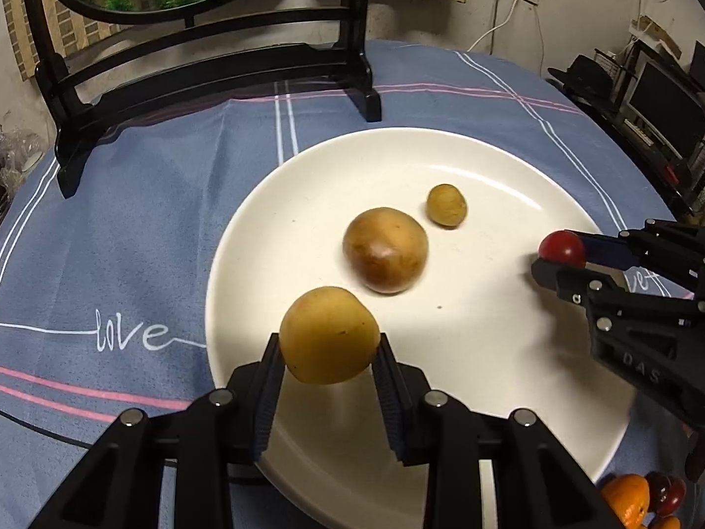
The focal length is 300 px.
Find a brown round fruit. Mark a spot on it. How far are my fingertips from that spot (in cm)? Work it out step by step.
Where the fingertips would meet: at (325, 342), depth ~ 13.1 cm
Brown round fruit: at (383, 249), depth ~ 14.3 cm
Ahead = object depth - fingertip depth = 14.3 - 13.1 = 1.2 cm
Right of the fingertips ~ 2.8 cm
Down from the fingertips ~ -4.1 cm
Distance = sqrt(ahead**2 + right**2 + down**2) = sqrt(1.2**2 + 2.8**2 + (-4.1)**2) = 5.1 cm
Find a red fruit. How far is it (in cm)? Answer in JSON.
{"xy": [561, 247], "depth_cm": 13.7}
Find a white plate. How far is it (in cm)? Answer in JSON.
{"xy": [501, 346], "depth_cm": 14.3}
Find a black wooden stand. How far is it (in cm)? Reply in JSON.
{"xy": [208, 73], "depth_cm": 26.3}
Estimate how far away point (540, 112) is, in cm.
29.5
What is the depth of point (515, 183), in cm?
19.3
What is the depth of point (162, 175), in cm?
22.1
